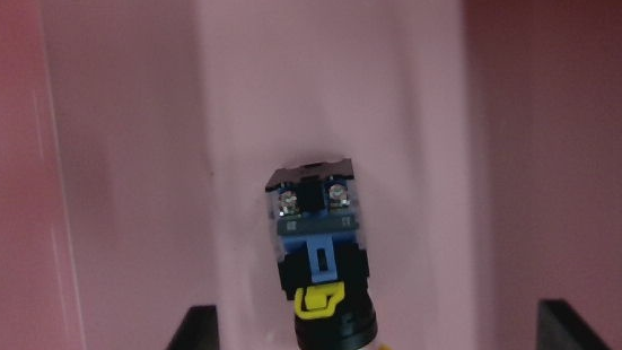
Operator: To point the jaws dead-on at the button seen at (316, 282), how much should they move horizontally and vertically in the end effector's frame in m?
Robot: 0.018 to the left, 0.007 up
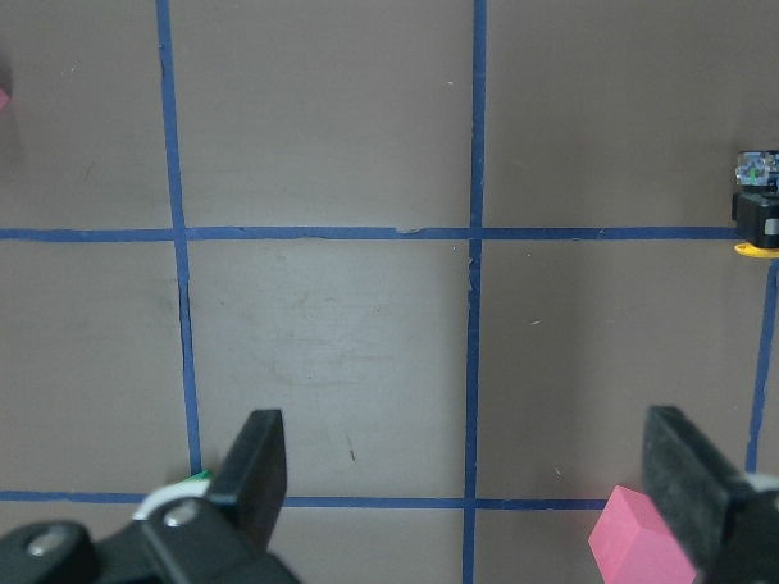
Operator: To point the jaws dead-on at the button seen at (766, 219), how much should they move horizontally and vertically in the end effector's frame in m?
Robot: 0.227 to the right, 0.022 up
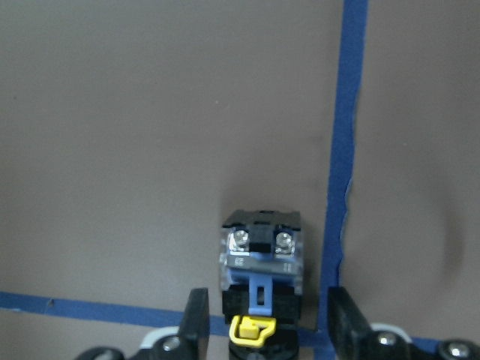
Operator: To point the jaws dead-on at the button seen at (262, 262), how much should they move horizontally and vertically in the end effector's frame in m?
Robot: 0.004 to the left, 0.032 up
